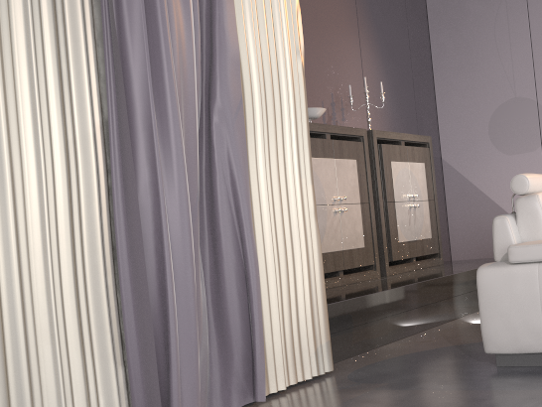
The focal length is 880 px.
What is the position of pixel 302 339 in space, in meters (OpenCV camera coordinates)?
(0.14, 0.60, 3.93)

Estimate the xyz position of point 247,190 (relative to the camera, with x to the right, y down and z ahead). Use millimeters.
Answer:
(-88, -52, 3410)

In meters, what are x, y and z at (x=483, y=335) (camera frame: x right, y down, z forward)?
(0.94, 0.58, 3.81)

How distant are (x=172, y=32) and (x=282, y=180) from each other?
1028mm

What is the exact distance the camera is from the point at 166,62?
120 inches

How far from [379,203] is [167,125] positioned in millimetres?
3523

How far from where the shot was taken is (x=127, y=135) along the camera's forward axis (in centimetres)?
288

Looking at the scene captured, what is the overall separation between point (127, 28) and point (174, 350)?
3.54 ft

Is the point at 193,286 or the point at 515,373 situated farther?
the point at 515,373

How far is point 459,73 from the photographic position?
829 cm

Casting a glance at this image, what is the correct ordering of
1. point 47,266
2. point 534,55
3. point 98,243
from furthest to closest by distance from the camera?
point 534,55 > point 98,243 > point 47,266

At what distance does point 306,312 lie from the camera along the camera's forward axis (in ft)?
13.1

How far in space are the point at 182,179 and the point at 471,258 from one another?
5703 millimetres

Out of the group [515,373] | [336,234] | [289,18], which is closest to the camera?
[515,373]

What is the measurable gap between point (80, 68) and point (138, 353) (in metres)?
0.95

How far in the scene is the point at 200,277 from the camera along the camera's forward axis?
3190mm

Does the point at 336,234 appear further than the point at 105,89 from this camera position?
Yes

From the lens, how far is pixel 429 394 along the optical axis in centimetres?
338

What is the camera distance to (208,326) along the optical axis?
11.0 feet

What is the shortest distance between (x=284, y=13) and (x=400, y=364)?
174 cm

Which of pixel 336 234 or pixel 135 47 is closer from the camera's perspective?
pixel 135 47

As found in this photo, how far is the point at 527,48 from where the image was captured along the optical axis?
790 centimetres

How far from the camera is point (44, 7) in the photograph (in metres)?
2.89
